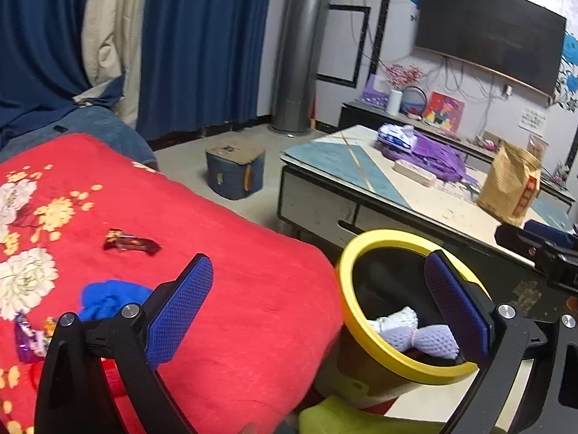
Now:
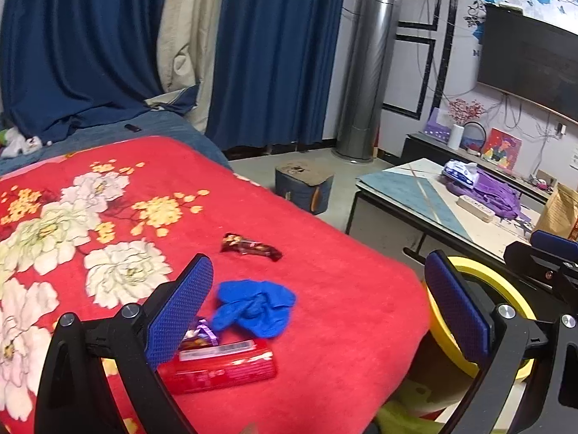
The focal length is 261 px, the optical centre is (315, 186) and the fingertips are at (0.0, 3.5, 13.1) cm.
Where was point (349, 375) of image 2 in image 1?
[220, 392]
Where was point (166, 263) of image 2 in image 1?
[54, 268]
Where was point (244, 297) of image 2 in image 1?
[95, 301]
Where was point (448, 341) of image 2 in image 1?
[366, 336]
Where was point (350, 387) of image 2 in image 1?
[222, 405]
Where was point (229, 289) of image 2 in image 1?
[88, 292]
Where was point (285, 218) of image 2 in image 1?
[170, 205]
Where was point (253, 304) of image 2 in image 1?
[102, 309]
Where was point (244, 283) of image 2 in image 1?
[100, 285]
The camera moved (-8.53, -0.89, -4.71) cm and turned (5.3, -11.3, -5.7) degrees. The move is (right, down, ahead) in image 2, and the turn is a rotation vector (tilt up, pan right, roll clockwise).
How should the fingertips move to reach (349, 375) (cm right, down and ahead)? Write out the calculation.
Same point in image 1: (220, 392)
Lens distortion: too large to triangulate
Depth ~ 17.6 cm
Right of the camera ~ 2.8 cm
Down from the camera ~ 16.0 cm
From the fingertips = (right, down, depth) - fingertips = (2.8, 16.0, 17.6) - (0.0, 3.5, 13.1) = (2.8, 12.5, 4.5) cm
Between the fingers? no
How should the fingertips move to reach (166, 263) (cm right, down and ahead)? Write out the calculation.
Same point in image 1: (54, 268)
Lens distortion: too large to triangulate
Depth ~ 25.3 cm
Right of the camera ~ -17.1 cm
Down from the camera ~ 8.8 cm
From the fingertips = (right, down, depth) - fingertips = (-17.1, 8.8, 25.3) - (0.0, 3.5, 13.1) = (-17.1, 5.3, 12.2) cm
Between the fingers? no
